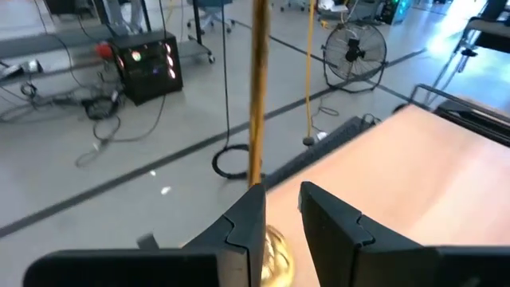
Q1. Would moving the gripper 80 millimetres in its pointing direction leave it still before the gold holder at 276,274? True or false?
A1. false

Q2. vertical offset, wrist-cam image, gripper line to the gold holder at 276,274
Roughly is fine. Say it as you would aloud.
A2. ninety-nine millimetres down

